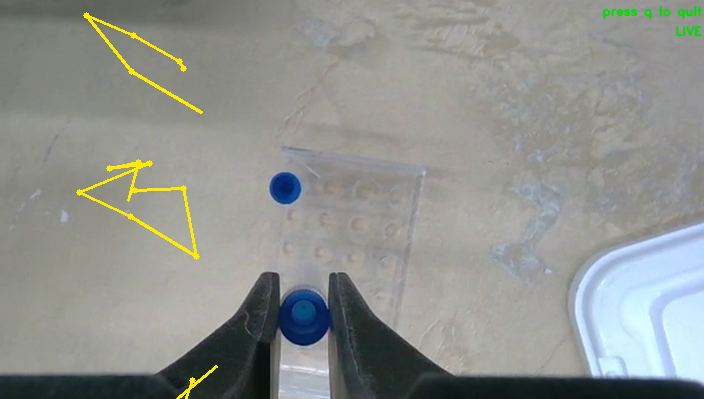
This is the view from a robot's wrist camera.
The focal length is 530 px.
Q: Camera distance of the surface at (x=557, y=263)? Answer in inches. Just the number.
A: 12.3
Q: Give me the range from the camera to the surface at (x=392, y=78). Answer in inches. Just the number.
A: 12.0
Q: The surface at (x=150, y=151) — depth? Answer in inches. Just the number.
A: 11.9
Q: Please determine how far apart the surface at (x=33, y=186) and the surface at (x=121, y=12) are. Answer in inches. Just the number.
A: 4.5
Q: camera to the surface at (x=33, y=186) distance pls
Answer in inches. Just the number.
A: 11.8
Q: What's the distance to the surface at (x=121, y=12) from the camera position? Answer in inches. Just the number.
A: 11.8
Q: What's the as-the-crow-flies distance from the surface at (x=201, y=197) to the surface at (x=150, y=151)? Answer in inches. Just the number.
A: 1.6
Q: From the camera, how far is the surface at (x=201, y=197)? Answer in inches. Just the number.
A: 11.9
